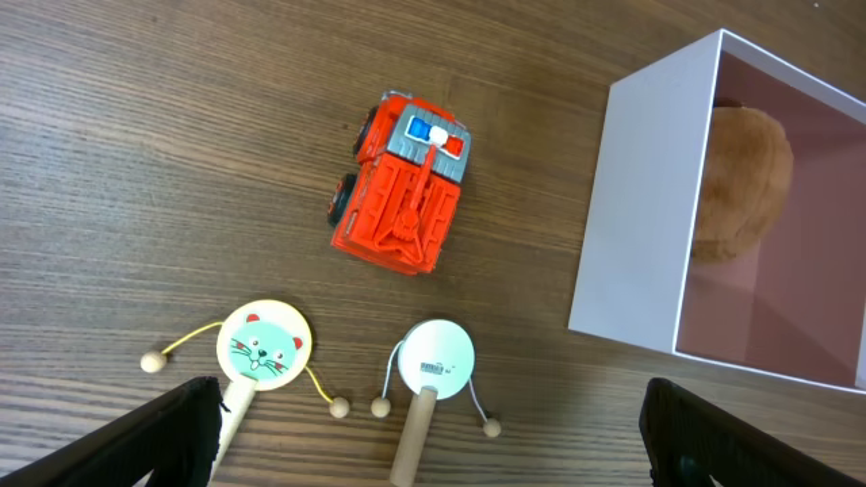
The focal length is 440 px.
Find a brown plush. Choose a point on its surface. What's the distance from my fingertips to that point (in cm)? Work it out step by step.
Where the fingertips would meet: at (429, 399), depth ≈ 9.5 cm
Brown plush: at (750, 156), depth ≈ 27.1 cm
Forward = object depth − fingertip depth = 27.1 − 9.5 = 17.6 cm
Right of the fingertips ≈ 19.8 cm
Down from the fingertips ≈ -8.9 cm
Straight-line distance = √(forward² + right² + down²) = √(17.6² + 19.8² + (-8.9)²) = 27.9 cm
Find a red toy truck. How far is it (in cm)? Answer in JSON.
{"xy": [393, 209], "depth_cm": 21.0}
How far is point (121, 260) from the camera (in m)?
0.230
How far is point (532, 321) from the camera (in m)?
0.310
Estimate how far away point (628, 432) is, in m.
0.336
